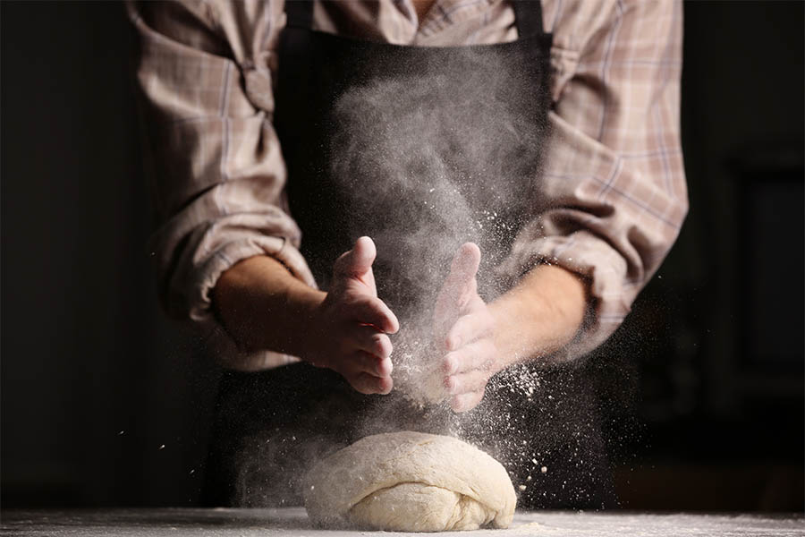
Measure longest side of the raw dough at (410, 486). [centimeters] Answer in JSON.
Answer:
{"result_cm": 18.5}
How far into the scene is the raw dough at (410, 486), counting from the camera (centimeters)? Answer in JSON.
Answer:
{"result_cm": 132.5}
